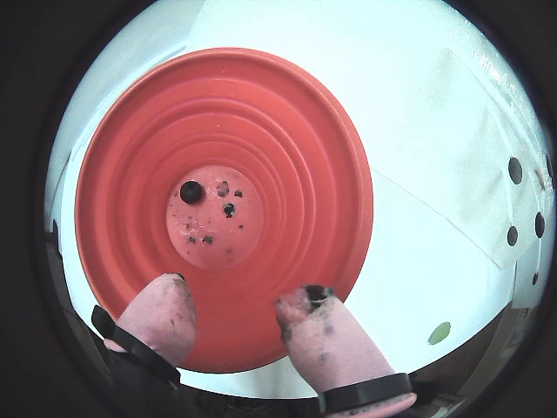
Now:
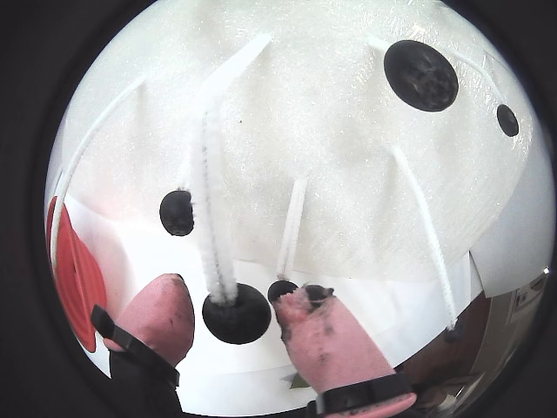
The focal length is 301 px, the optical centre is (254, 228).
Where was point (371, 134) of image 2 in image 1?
out of view
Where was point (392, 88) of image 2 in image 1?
out of view
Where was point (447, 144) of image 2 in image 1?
out of view
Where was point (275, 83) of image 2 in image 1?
out of view
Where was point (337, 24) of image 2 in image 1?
out of view
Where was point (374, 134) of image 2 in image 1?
out of view
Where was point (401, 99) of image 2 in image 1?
out of view
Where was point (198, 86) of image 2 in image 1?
out of view
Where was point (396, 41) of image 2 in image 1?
out of view
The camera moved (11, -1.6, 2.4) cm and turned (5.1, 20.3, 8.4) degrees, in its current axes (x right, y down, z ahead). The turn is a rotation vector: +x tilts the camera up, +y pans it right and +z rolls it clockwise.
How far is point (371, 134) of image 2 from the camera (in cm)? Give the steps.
Same point in image 1: out of view, so can't triangulate
Depth ≈ 14.7 cm
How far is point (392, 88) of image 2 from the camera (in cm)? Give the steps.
Same point in image 1: out of view, so can't triangulate
Depth ≈ 14.5 cm
